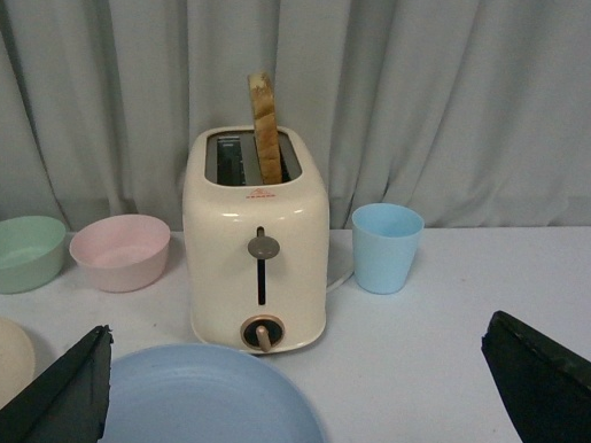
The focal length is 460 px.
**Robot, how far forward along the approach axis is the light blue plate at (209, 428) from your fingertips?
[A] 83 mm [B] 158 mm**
[B]

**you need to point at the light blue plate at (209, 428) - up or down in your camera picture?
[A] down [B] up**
[A]

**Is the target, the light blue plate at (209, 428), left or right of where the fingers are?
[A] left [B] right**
[A]

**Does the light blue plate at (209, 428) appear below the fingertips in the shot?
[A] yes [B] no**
[A]

